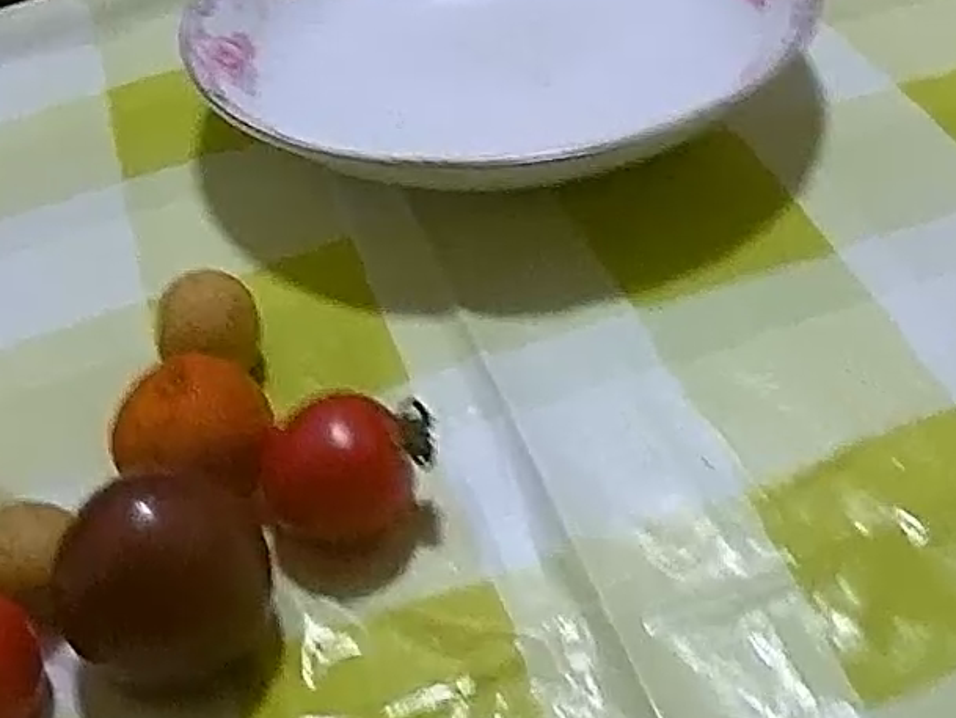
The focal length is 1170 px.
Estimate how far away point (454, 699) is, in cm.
20.9
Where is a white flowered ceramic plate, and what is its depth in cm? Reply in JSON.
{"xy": [520, 18], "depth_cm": 33.7}
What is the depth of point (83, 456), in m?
0.26
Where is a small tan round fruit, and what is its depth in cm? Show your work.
Location: (206, 316)
Endpoints: (157, 309), (260, 324)
Size in the image = √((260 - 157)² + (324 - 309)²) = 104 px
Physical size ≈ 2.4 cm
Distance from the camera = focal length × physical size / size in the image = 1170 × 2.4 / 104 = 27.0 cm
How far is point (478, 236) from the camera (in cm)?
28.6
